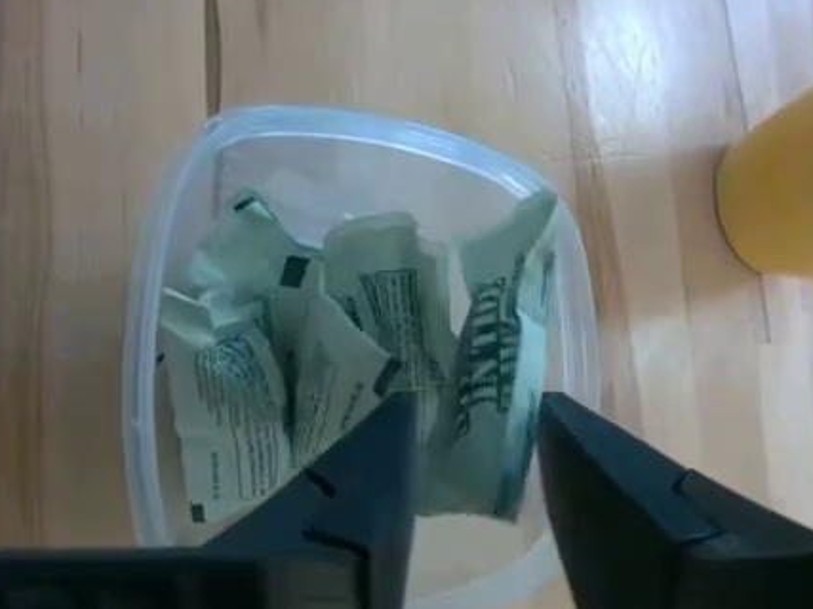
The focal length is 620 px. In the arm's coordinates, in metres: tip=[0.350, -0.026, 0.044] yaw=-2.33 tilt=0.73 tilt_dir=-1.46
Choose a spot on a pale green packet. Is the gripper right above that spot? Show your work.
Pale green packet: at (480, 446)
Where the gripper would land: (493, 425)
Error right in the picture ≈ -0.002 m
Error up in the picture ≈ -0.003 m
Picture right, in the arm's axes = (cos(yaw), sin(yaw)) = (cos(-2.33), sin(-2.33)) = (-0.688, -0.725)
Picture up, in the arm's axes = (-sin(yaw), cos(yaw)) = (0.725, -0.688)
Move = error right × picture right + error up × picture up = -0.002 × (-0.688, -0.725) + (-0.003) × (0.725, -0.688) = (-0.001, 0.004) m
Target = tip + move = (0.350, -0.026) + (-0.001, 0.004) = (0.349, -0.022) m
Distance to move = √((-0.001)² + 0.004²) = 0.004 m
Lined up (within 0.02 m)? 0.004 < 0.02, so yes
